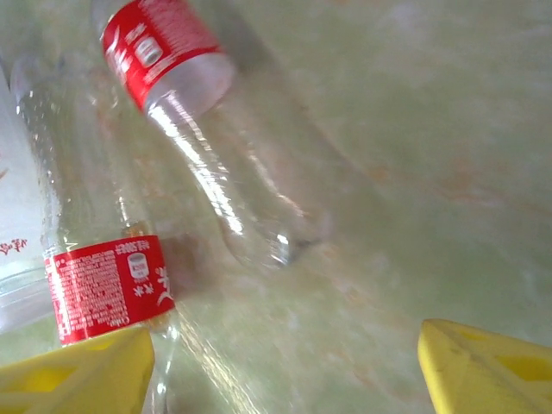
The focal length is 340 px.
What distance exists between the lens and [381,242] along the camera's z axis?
0.696ft

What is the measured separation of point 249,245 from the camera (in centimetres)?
22.2

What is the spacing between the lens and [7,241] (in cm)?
18.8

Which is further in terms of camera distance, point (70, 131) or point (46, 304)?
point (70, 131)

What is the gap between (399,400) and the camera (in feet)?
0.671

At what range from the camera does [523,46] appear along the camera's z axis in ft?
0.685

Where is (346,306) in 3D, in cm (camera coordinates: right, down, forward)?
(4.3, 6.3, 21.2)

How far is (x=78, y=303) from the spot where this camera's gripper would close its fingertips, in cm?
12.8

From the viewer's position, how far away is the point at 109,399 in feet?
0.239

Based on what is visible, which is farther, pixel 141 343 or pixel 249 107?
pixel 249 107

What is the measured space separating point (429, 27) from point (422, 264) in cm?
15.3

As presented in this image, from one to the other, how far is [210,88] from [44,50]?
0.160 m

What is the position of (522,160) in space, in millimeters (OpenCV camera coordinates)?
(150, -29, 205)

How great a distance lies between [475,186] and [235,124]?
0.160 meters

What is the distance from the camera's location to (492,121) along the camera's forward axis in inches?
8.20

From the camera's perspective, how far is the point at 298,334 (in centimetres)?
21.5

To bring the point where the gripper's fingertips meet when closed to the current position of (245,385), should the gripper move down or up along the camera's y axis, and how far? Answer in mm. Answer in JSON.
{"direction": "down", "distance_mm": 79}

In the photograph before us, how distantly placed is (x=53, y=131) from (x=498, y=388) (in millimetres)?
292

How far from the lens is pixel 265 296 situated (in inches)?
8.62

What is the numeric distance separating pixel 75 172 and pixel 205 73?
132 mm

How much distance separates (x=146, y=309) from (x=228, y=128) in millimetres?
125

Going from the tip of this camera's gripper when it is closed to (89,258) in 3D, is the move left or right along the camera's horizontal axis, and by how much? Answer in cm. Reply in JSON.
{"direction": "left", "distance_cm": 9.9}

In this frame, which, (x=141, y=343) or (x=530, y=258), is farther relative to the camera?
(x=530, y=258)

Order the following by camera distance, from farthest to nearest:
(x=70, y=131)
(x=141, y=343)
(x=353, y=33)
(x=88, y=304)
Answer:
(x=70, y=131), (x=353, y=33), (x=88, y=304), (x=141, y=343)

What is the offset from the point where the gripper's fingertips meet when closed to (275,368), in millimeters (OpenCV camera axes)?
(-4, 67, 122)

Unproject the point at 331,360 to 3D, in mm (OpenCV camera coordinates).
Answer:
(34, 96, 211)

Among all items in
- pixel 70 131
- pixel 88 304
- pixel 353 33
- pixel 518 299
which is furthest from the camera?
pixel 70 131
